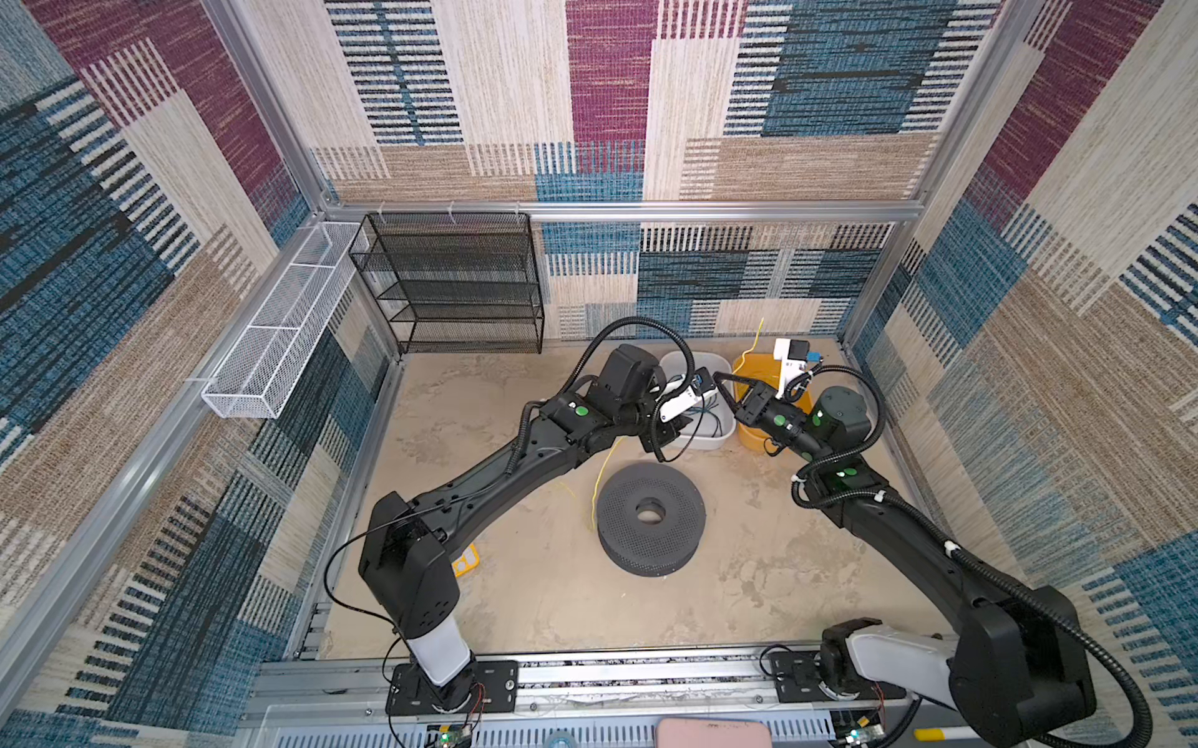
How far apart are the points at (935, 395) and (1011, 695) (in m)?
0.695
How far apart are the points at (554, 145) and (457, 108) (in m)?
0.176
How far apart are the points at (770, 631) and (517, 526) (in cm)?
48.6
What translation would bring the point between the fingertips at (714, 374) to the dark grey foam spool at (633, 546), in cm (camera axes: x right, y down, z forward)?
-12.6, 29.7, 6.4
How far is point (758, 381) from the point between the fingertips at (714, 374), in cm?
7.7
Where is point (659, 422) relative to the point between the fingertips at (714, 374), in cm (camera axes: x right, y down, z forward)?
-9.7, 7.1, -7.4
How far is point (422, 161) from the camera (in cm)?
89.9
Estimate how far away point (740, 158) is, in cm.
91.9
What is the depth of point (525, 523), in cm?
93.0
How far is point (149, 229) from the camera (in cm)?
59.4
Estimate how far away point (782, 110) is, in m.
0.854
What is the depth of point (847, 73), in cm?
80.9
